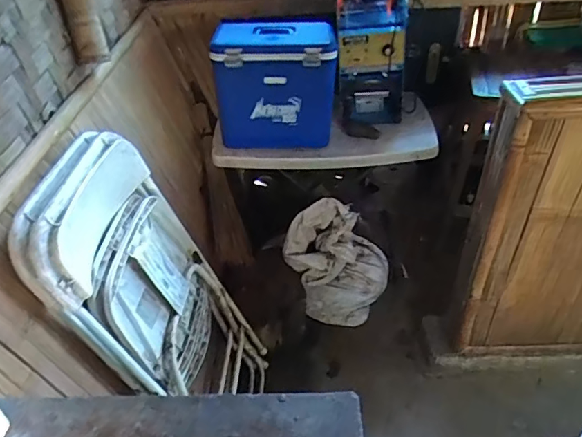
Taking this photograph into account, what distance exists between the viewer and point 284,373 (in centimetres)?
162.0

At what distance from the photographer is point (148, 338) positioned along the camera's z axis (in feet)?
3.34

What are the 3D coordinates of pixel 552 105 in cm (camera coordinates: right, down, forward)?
(53.8, -23.2, 98.6)

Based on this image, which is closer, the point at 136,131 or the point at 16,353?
the point at 16,353

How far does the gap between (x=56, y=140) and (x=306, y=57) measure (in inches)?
28.11

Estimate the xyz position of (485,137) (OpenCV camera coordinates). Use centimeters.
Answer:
(97.1, -40.2, 239.4)

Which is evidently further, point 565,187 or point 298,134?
point 298,134

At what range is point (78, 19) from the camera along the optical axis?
118.5 centimetres

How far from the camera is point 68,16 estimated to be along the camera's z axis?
3.874ft

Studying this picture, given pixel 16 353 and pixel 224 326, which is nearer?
pixel 16 353

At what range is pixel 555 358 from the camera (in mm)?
1530

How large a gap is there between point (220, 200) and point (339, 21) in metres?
0.74

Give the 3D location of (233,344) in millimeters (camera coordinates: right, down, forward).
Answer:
(-186, 407, 1547)

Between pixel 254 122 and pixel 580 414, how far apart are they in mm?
1400

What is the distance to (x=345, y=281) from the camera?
170.5 centimetres

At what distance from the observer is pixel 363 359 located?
5.426 ft

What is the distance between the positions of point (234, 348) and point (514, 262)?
877 mm

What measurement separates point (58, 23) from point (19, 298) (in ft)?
2.30

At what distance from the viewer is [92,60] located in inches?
47.44

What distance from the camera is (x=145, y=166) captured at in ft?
3.73

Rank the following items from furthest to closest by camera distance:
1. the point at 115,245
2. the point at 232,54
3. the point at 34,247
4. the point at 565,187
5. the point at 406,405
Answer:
the point at 406,405
the point at 232,54
the point at 565,187
the point at 115,245
the point at 34,247

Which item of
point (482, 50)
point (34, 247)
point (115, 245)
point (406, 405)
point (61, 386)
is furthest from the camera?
point (482, 50)

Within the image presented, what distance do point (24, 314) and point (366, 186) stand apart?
155.4 centimetres
